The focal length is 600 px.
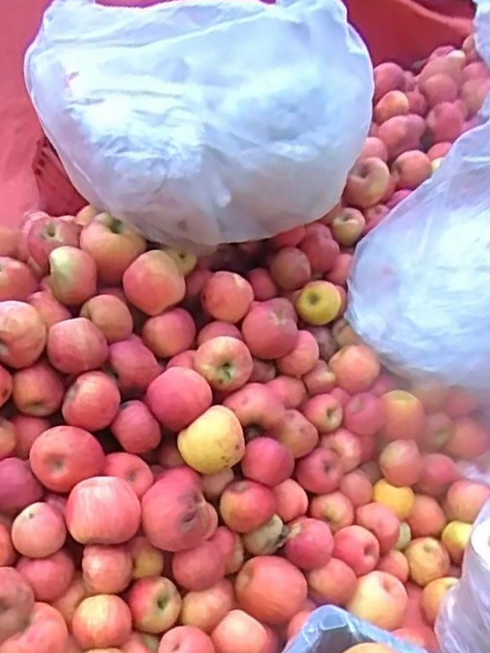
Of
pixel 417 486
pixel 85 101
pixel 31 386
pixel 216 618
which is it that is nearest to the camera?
pixel 216 618

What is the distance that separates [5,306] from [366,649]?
22.99 inches

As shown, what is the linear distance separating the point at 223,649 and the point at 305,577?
0.169 metres

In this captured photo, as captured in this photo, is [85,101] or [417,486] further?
[417,486]

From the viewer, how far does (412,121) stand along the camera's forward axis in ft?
4.267

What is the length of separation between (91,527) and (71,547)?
89 mm

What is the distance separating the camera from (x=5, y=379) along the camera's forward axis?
749 millimetres

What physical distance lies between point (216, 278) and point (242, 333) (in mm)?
91

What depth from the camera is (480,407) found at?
1.019 metres

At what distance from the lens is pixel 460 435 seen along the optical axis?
40.54 inches

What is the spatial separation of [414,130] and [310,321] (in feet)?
1.676

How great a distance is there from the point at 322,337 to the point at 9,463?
0.552m

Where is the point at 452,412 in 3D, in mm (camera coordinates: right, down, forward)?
(348, 149, 1021)

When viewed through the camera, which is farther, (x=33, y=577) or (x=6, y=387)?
(x=6, y=387)

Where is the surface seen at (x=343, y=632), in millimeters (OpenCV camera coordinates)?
(99, 301, 552)

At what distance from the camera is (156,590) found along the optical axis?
69.6 centimetres

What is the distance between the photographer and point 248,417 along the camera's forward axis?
2.745ft

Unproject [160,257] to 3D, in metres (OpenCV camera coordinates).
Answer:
(-0.121, -0.092, 0.876)

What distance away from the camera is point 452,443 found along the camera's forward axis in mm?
1031

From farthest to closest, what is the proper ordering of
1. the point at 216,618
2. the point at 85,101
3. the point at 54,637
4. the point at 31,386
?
the point at 85,101
the point at 31,386
the point at 216,618
the point at 54,637

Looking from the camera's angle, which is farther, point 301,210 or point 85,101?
point 301,210

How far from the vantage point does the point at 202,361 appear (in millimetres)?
830

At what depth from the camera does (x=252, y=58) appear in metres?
0.904
